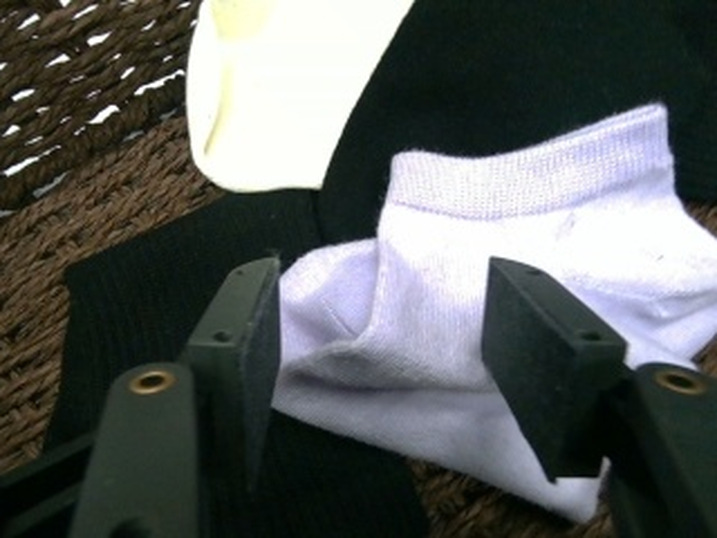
Measured from the camera, the spot at (413,117) is 13.5 centimeters away.
Relative to the spot at (482,276), the spot at (113,113) is further back by 4.1 centimeters.
The estimated depth of the spot at (480,86) from the camera is 13.2 centimeters.
From the camera's viewpoint, the closer of the spot at (617,373) and the spot at (489,415) is the spot at (617,373).
The distance from the camera to the spot at (538,63) is 12.9 centimeters.
Taking depth into account, the spot at (538,63) and the spot at (489,415) are 9.1 centimeters apart.
